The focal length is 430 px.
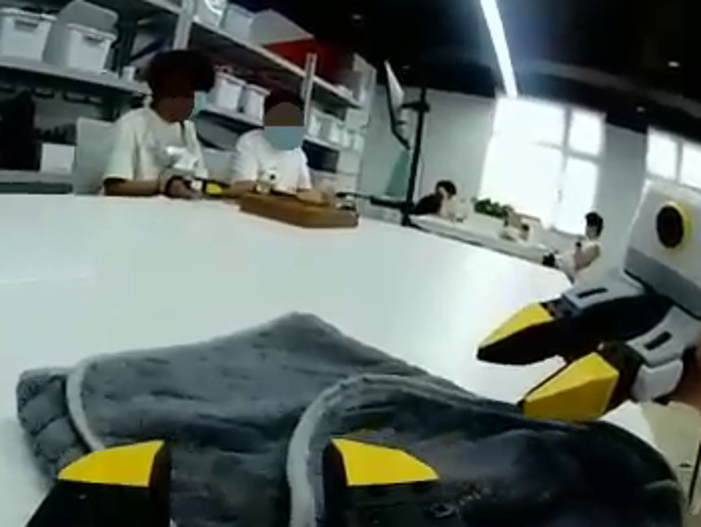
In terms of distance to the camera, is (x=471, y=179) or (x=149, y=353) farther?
(x=471, y=179)

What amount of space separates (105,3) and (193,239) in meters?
2.237

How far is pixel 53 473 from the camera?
12.1 centimetres

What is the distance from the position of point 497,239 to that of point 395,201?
115.3 centimetres

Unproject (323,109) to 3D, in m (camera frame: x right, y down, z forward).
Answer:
(-0.261, -1.805, 4.769)

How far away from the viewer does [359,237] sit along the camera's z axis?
1.223 m

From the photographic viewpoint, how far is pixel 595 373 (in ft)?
0.566

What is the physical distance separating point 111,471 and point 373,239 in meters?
1.183

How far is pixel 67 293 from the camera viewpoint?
319mm

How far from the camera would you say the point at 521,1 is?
3088mm

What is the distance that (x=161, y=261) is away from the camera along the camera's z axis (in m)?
0.503

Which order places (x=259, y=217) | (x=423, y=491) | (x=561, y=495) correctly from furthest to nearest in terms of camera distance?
(x=259, y=217)
(x=561, y=495)
(x=423, y=491)

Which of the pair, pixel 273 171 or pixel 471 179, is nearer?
pixel 273 171

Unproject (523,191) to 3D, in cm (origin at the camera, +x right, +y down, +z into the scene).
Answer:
(240.6, -93.7, 539.5)

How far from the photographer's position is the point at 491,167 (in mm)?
5532

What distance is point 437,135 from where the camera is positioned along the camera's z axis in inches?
227.33

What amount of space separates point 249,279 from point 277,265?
11.7 cm

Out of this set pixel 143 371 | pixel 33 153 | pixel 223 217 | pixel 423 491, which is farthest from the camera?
pixel 33 153

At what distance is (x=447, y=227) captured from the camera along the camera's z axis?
121.39 inches

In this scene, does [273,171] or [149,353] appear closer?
[149,353]

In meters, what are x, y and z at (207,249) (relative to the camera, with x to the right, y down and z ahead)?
(-0.223, -0.022, 0.636)

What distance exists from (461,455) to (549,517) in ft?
0.191

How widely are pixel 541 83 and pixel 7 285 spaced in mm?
5965
